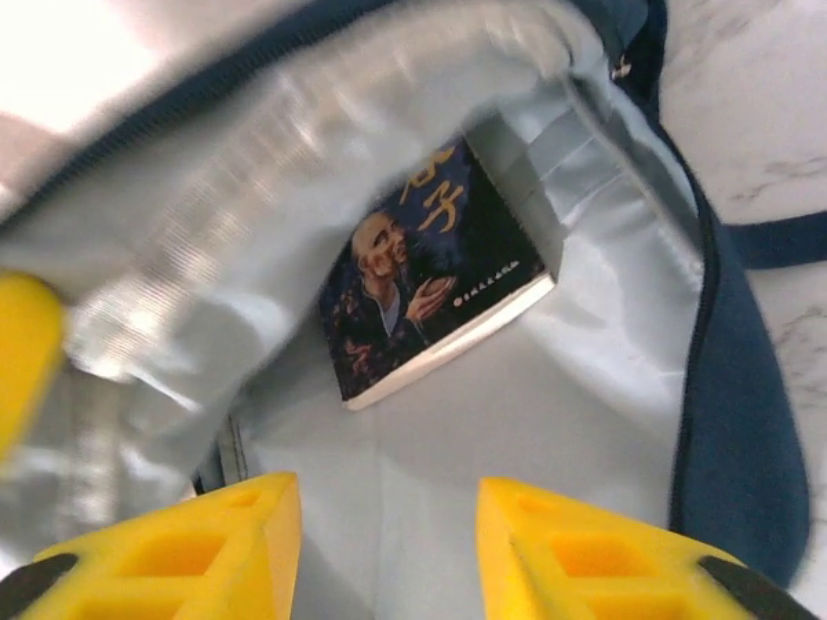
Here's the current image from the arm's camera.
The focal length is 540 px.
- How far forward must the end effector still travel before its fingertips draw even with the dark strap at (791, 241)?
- 16.9 centimetres
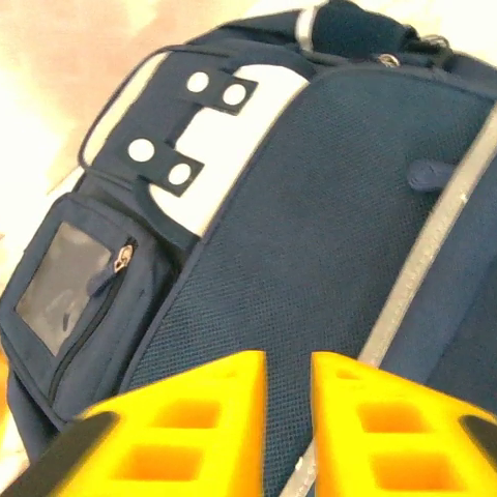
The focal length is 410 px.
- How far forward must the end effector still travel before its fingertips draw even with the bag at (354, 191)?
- 10.5 centimetres
